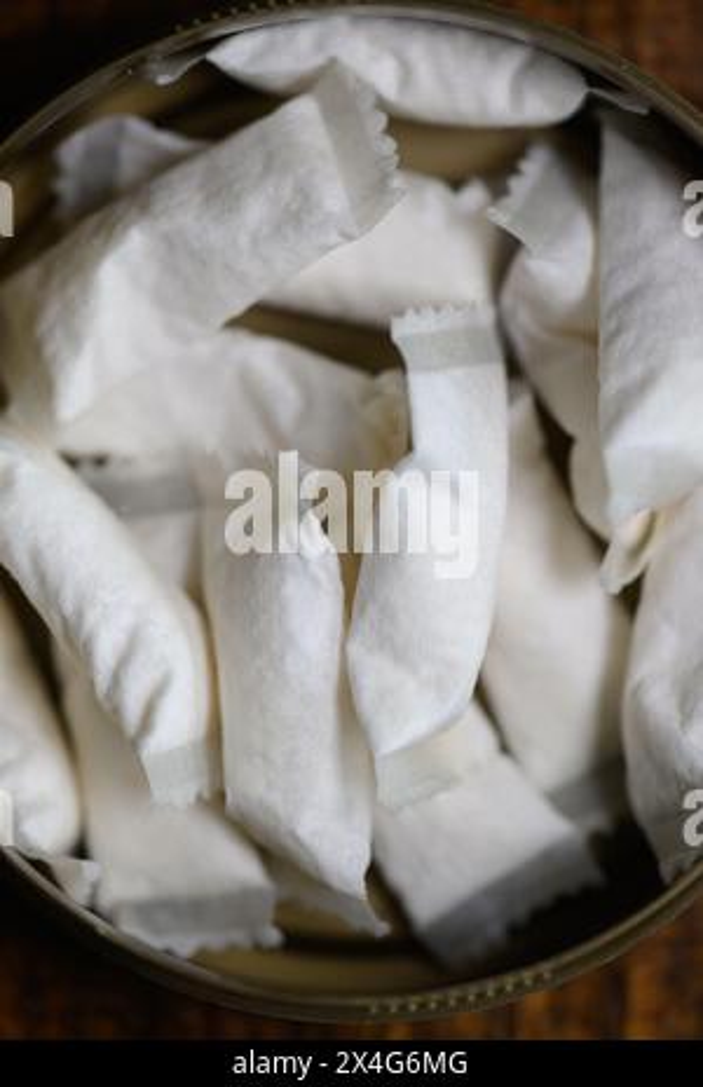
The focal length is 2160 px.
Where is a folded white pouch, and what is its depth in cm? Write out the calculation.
Location: (451, 561)
Edges: (394, 804), (469, 312)
Apparent size = sqrt((469 - 394)^2 + (804 - 312)^2) = 498 px
Real size ≈ 3.3 cm
Depth = focal length * real size / apparent size = 2160 * 3.3 / 498 = 14.3 cm
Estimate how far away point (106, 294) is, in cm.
14.6
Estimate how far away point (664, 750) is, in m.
0.15
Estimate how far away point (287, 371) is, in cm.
15.3
